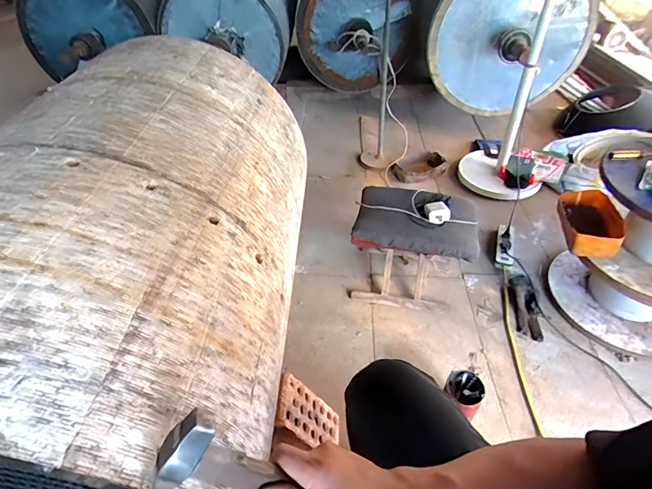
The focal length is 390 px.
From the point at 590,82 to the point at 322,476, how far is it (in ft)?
6.952

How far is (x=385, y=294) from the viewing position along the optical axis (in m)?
1.178

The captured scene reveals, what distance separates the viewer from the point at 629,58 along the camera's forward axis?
2085mm

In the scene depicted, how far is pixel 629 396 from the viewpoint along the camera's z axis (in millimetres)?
959

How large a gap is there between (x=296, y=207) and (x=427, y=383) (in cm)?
43.8

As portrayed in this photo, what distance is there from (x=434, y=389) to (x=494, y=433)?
50.1 centimetres

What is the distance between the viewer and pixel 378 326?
1127 millimetres

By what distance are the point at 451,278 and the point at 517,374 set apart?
0.340 metres

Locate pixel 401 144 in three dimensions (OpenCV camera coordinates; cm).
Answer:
(32.0, -42.4, 167.4)

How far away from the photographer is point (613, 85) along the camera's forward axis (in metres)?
1.733

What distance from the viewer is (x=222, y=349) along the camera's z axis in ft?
1.499

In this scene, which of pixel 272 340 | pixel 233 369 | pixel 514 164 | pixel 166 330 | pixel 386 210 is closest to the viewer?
pixel 166 330

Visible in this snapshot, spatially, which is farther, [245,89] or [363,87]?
[363,87]

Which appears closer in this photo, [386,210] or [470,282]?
[386,210]

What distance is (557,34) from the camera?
57.67 inches

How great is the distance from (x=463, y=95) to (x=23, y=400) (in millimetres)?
1791

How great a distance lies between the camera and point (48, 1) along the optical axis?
1.701m

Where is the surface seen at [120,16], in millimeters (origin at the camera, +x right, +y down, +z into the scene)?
(-900, -996, 1718)

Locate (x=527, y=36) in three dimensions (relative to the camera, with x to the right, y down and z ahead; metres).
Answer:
(0.715, -0.735, 1.390)

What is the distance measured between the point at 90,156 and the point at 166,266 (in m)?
0.188

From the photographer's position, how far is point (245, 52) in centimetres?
179.8

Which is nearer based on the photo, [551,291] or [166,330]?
[166,330]

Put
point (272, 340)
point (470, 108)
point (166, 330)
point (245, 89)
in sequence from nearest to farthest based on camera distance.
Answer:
point (166, 330), point (272, 340), point (245, 89), point (470, 108)
